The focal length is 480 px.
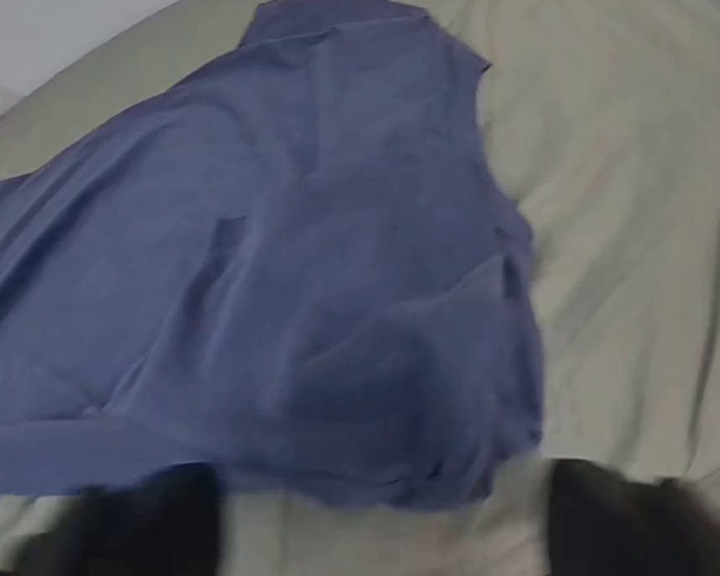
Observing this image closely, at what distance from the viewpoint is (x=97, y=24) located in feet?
3.29

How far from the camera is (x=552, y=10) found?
0.35 metres

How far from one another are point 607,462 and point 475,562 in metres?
0.06

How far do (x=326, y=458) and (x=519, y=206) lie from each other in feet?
0.51

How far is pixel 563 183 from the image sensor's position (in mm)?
234

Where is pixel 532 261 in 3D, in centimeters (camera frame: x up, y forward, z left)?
(1.2, 21.2, -8.0)

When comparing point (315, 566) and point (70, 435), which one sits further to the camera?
point (70, 435)

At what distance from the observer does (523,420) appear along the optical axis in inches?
6.67

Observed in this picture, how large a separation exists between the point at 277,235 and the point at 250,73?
0.23 metres

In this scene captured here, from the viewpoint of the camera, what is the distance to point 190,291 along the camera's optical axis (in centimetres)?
26.0

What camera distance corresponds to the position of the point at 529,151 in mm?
256

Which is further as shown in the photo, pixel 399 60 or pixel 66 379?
pixel 399 60

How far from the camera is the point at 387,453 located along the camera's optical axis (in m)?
0.17

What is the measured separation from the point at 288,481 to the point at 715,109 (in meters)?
0.31

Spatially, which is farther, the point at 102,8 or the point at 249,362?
the point at 102,8

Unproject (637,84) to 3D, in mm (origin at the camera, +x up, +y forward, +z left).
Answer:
(133, 263, -183)

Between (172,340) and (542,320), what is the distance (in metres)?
0.18

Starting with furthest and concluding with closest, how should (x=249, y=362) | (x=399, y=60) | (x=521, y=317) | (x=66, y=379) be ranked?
(x=399, y=60) > (x=66, y=379) > (x=249, y=362) > (x=521, y=317)

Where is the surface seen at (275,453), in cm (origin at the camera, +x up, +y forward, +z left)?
(-6.9, 19.2, 3.6)

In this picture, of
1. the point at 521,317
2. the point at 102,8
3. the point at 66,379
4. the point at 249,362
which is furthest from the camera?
the point at 102,8

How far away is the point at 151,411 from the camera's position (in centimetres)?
22.1

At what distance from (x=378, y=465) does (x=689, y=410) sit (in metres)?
0.12

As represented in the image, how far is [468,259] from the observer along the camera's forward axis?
21.8 centimetres
